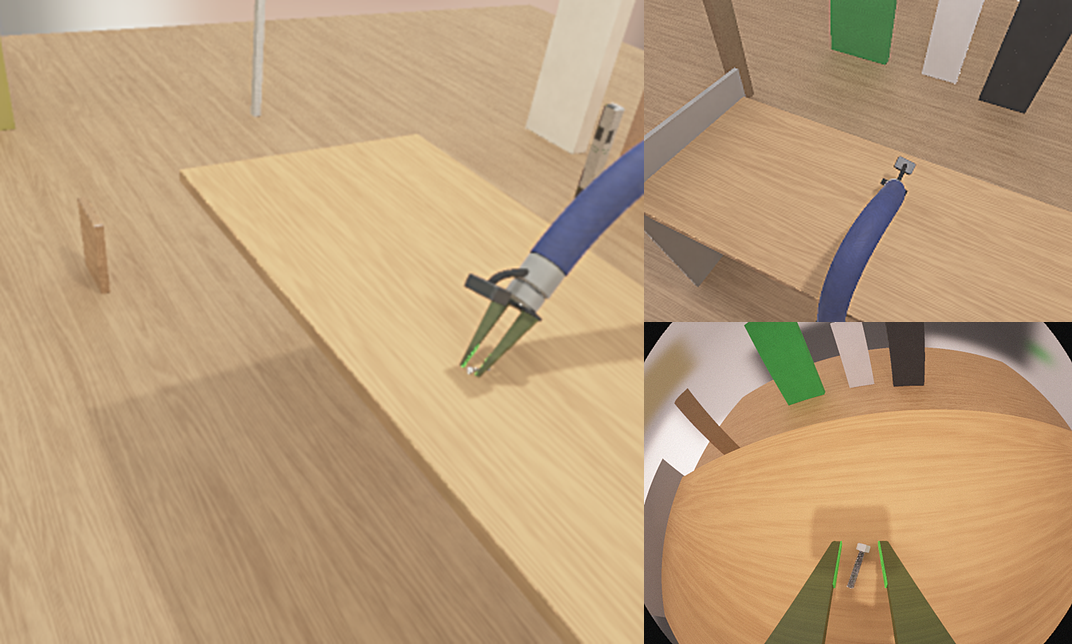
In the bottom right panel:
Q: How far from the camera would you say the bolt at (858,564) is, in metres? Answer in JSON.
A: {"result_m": 0.107}
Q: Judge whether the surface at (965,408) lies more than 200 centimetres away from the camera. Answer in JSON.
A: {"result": false}
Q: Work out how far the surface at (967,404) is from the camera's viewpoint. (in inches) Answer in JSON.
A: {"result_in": 50.5}
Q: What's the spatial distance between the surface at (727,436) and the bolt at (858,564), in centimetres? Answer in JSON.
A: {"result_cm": 187.4}
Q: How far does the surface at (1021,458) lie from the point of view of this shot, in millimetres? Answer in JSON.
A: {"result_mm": 116}
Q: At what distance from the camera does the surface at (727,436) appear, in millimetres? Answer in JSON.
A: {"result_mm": 1182}
